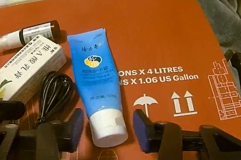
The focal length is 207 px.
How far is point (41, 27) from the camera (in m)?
0.230
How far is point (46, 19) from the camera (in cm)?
27.6
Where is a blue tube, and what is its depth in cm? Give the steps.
Position in the image: (94, 77)
Edges: (79, 94), (119, 84)
Apparent size = √((119 - 79)² + (94 - 84)²) = 41 px
Physical size ≈ 3.8 cm
Distance from the camera = focal length · physical size / apparent size = 207 · 3.8 / 41 = 19.2 cm
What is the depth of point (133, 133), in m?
0.174
